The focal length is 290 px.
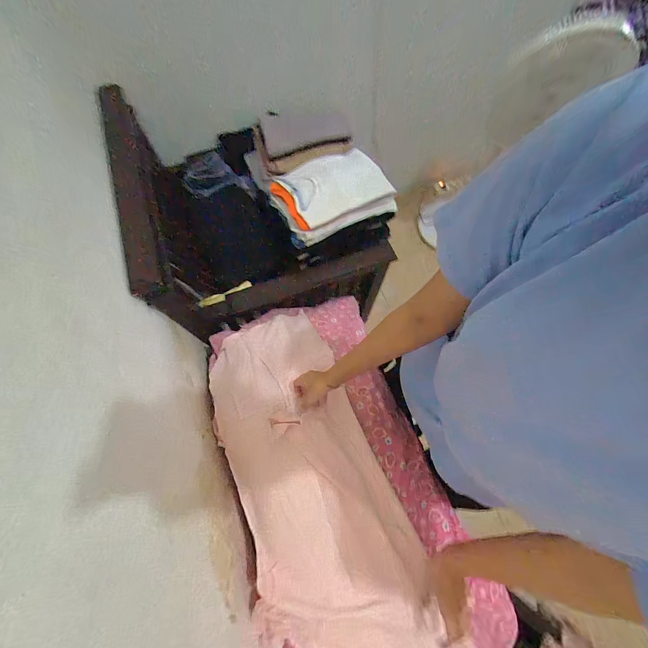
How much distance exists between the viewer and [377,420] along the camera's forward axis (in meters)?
0.671

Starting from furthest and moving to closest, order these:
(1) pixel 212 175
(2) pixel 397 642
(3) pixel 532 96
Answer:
(1) pixel 212 175 → (3) pixel 532 96 → (2) pixel 397 642

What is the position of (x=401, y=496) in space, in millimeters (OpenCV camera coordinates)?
(163, 362, 602)

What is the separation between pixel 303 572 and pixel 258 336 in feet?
1.764

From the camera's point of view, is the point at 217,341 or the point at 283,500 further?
the point at 217,341

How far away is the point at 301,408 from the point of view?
2.040 feet

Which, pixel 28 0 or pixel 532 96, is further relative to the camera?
pixel 532 96

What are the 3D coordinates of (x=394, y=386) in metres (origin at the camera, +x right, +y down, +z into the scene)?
(0.174, 0.153, 0.709)

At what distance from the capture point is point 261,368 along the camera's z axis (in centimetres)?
73.1

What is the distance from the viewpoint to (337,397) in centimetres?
63.5

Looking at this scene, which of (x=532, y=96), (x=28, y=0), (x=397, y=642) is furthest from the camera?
(x=532, y=96)

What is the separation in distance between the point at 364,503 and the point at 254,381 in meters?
0.359

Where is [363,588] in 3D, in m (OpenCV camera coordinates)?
(0.074, 0.492, 0.534)

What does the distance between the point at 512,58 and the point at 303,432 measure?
3.110 ft

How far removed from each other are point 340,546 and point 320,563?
5.0cm

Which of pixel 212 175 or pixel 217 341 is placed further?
pixel 212 175

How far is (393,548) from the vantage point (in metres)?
0.546

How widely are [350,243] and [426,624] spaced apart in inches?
34.73

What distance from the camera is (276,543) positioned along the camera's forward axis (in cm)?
59.6

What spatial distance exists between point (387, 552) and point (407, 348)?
1.315ft

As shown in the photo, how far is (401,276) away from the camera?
1078 millimetres

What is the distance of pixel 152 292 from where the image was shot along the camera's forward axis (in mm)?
822

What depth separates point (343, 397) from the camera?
0.638 meters
